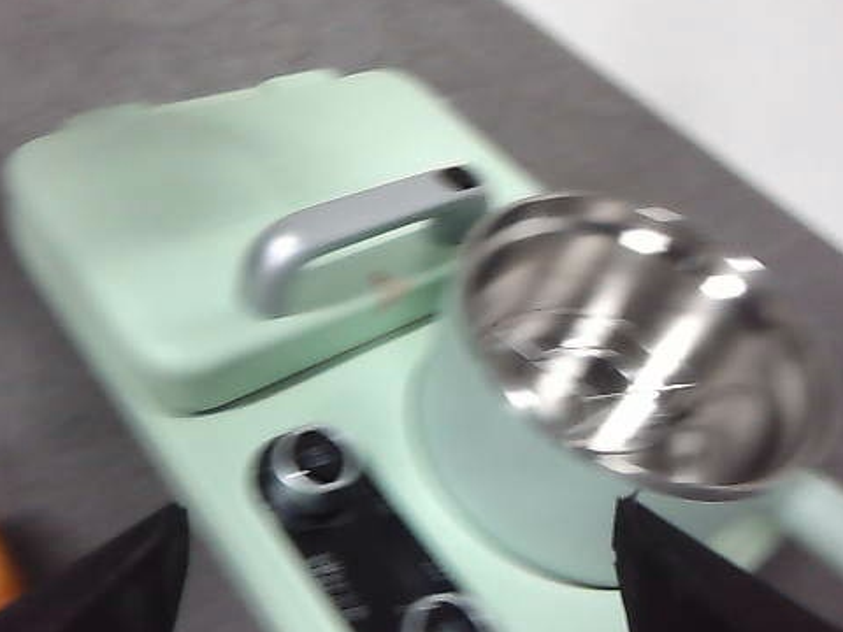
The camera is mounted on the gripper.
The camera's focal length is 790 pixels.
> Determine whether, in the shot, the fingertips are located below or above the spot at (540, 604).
above
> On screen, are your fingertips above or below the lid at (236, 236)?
below
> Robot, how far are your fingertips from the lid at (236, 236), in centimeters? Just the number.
27.2
